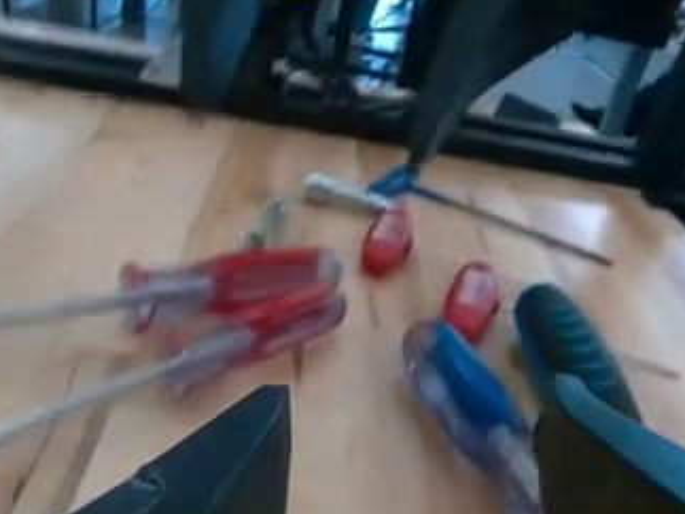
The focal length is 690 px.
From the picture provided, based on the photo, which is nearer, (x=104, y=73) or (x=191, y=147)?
(x=191, y=147)

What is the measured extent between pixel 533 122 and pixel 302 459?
52.3cm

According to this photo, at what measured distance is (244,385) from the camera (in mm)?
286

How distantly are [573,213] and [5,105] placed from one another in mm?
433

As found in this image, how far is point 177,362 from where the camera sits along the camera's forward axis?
0.896ft

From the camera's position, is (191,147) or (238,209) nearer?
(238,209)

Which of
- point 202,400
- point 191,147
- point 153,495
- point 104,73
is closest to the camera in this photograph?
point 153,495

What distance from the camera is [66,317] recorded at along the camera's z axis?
0.307m

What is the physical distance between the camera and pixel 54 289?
32.4 cm

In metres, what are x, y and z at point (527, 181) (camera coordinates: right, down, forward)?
(0.154, -0.062, 0.574)

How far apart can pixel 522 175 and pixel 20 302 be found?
41.2 cm

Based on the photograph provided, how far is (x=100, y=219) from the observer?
0.389 m

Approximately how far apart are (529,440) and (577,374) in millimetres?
46

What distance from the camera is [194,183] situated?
453 millimetres

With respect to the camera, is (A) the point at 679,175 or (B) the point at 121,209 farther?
(A) the point at 679,175

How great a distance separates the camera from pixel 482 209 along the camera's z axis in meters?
0.498

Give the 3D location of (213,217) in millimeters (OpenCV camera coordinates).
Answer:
(-77, -23, 416)

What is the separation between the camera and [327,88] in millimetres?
606

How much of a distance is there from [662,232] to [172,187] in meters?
0.366

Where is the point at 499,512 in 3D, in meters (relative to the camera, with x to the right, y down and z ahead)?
(0.058, 0.094, 0.247)

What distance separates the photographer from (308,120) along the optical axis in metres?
0.576

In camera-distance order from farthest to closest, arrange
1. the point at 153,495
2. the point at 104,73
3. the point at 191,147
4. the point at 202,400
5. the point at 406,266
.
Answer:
the point at 104,73
the point at 191,147
the point at 406,266
the point at 202,400
the point at 153,495

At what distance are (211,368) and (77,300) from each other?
0.080 m
